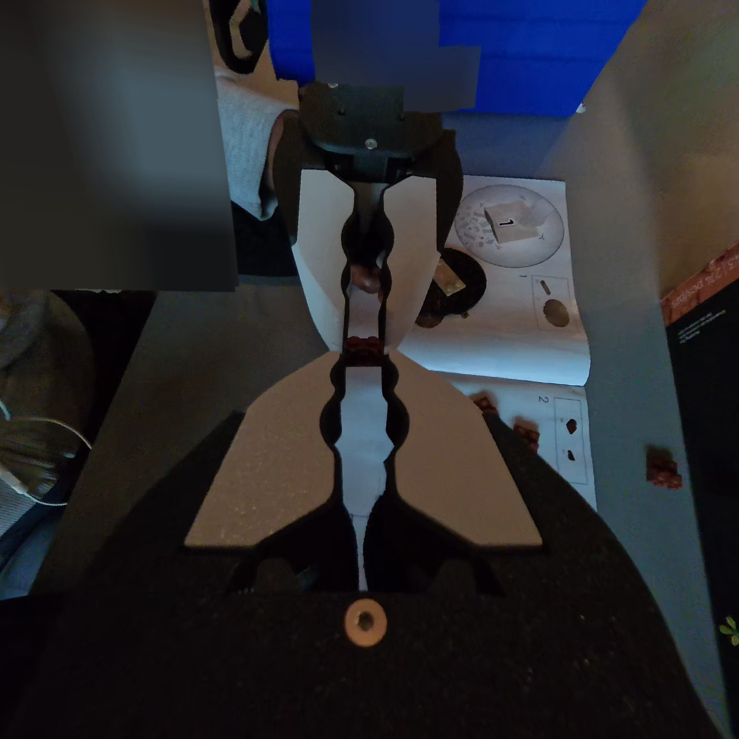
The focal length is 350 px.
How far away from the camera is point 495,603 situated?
0.050 m

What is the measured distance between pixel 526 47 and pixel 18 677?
524 mm

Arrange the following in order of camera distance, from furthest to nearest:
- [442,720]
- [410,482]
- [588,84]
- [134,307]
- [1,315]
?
[134,307] → [588,84] → [1,315] → [410,482] → [442,720]

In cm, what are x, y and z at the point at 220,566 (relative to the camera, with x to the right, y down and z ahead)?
(-2.5, 3.4, 5.8)

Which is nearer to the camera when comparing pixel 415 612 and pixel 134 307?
pixel 415 612

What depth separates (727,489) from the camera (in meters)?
0.189

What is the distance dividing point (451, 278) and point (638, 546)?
0.686ft

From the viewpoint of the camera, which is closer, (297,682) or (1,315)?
(297,682)

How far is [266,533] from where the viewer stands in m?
0.063

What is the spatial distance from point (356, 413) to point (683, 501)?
0.207 meters

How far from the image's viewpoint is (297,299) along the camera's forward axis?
27.3cm

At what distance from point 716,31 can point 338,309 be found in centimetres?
57.9

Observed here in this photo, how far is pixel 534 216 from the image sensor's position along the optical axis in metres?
0.301

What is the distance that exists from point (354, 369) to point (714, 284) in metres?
0.234

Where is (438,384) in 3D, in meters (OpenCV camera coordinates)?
(0.021, 0.005, 0.106)

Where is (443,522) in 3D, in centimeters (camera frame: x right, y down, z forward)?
(1.4, 2.9, 6.6)

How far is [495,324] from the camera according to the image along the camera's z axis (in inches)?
10.10

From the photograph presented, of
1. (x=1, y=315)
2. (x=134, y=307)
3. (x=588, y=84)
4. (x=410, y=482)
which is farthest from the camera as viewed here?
(x=134, y=307)

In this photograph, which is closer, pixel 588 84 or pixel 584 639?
pixel 584 639

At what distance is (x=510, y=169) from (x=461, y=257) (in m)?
0.117

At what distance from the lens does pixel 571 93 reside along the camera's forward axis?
0.325 metres

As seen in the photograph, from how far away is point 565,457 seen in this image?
222mm

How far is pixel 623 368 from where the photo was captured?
24.5cm
